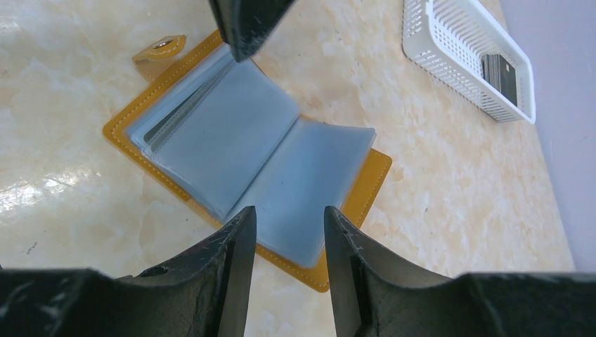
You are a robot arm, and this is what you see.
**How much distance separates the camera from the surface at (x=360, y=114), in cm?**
Depth: 27.8 centimetres.

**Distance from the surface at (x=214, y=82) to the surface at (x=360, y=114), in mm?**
My estimate is 142 millimetres.

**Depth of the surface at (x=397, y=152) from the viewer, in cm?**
Roughly 30.3 centimetres.

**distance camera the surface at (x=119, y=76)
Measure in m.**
Depth: 0.167 metres.

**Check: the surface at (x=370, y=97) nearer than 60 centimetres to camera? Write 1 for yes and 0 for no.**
1

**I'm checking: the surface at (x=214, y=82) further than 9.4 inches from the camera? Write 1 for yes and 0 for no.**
0

